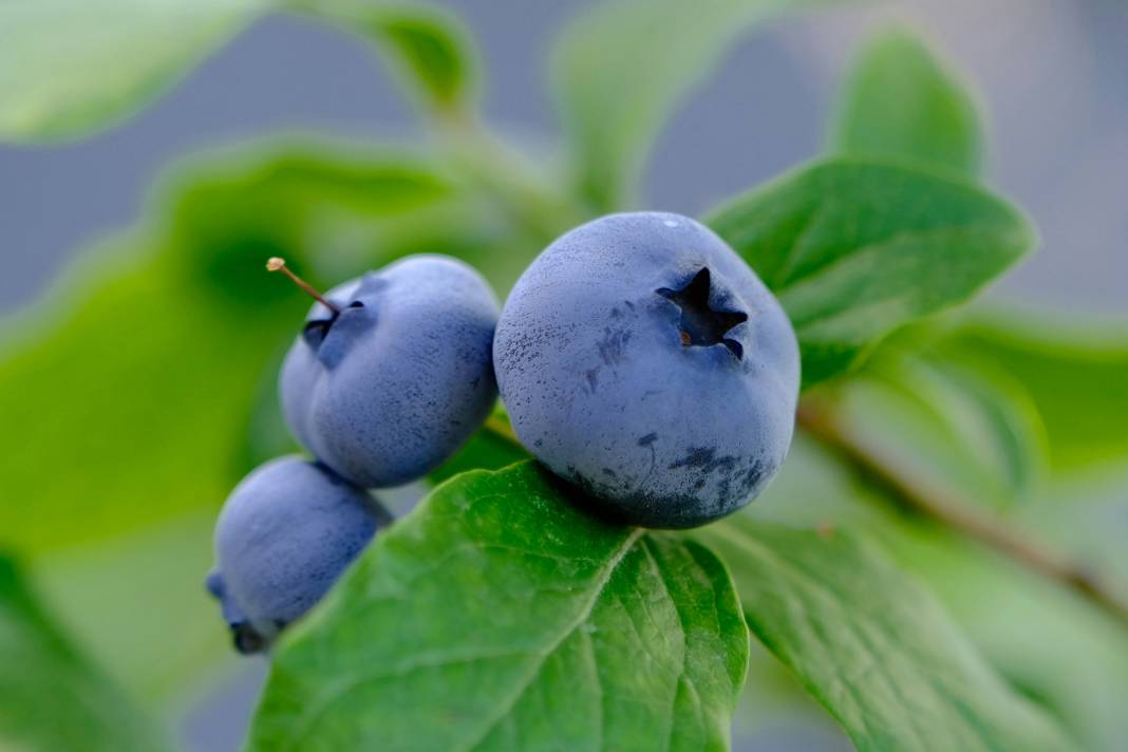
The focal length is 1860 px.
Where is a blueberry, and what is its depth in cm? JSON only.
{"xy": [650, 370], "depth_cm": 8.9}
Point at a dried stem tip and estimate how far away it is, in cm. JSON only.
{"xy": [299, 282], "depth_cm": 9.7}
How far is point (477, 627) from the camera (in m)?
0.085
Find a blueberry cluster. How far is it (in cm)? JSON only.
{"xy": [568, 383], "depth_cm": 9.0}
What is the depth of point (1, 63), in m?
0.116
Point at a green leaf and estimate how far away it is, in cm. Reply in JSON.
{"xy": [867, 250], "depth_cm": 10.9}
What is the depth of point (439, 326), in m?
0.096
